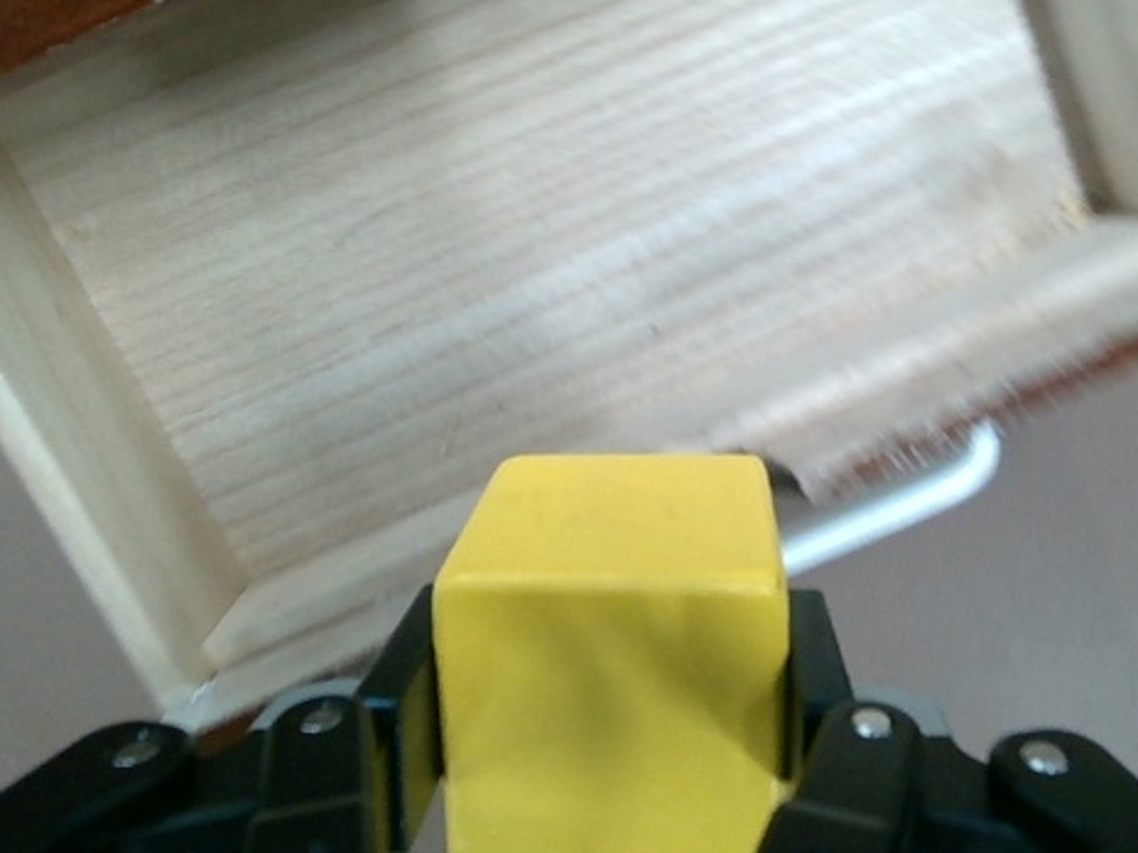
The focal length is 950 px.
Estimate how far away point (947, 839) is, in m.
0.102
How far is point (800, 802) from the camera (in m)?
0.094
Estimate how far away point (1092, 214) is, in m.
0.308
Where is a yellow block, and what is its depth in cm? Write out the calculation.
Pixel: (611, 591)
Endpoints: (440, 667), (783, 667)
Apparent span = 783 - 440 = 343 px
Real span ~ 4.7 cm
Distance from the camera = focal length * real span / apparent span = 950 * 4.7 / 343 = 13.0 cm
